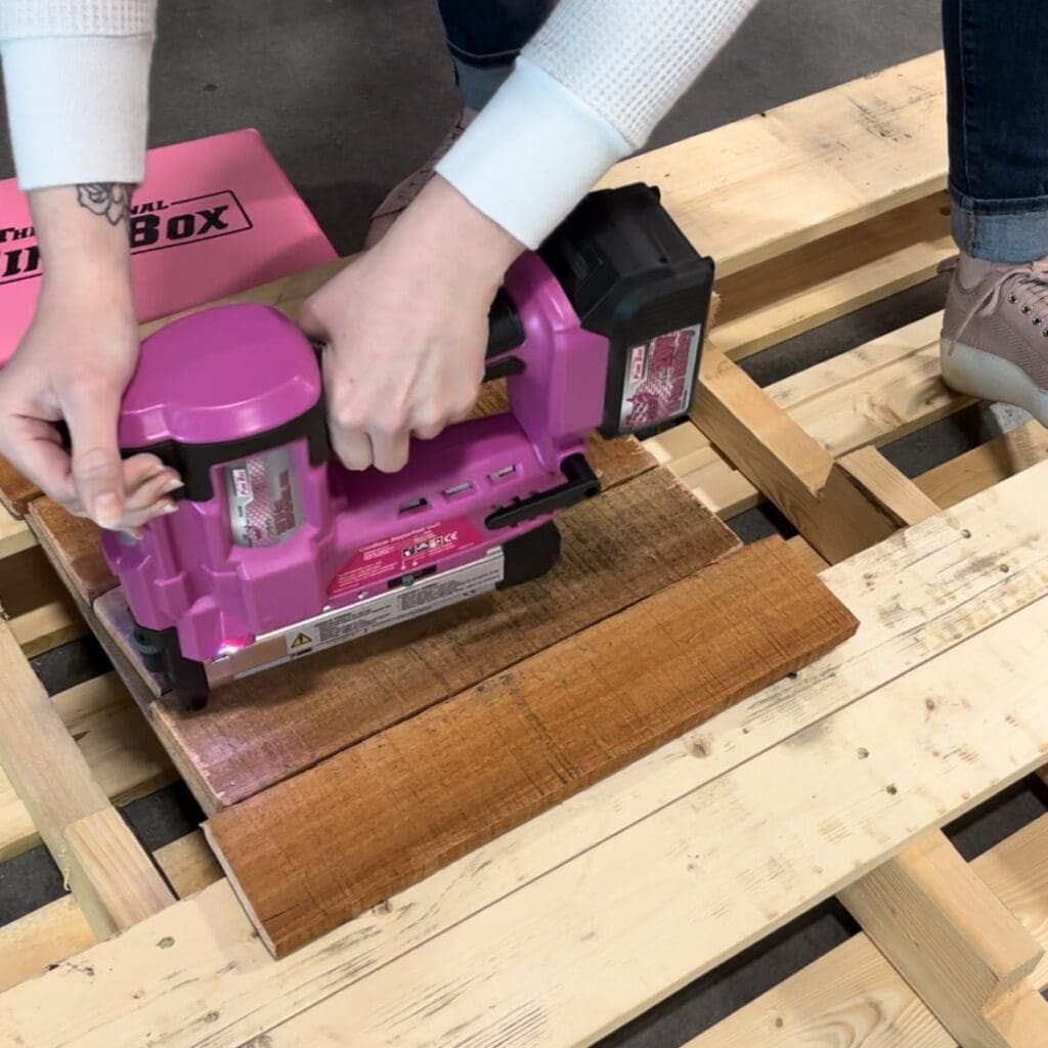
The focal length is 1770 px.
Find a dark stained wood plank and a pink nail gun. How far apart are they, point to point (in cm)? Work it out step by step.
Dark stained wood plank: pixel (520, 743), depth: about 90.4 cm
Pink nail gun: pixel (454, 486), depth: about 90.9 cm
Difference in the image plane: about 13.6 cm
Depth difference = 90.9 - 90.4 = 0.5 cm
Distance = sqrt(difference in the image plane^2 + depth difference^2) = sqrt(13.6^2 + 0.5^2) = 13.6 cm
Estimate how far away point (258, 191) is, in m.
1.26
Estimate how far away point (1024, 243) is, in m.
1.12
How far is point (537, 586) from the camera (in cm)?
100.3
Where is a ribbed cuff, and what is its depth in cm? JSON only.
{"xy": [531, 155], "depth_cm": 77.0}
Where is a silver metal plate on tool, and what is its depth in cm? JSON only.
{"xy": [362, 617], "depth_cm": 92.3}
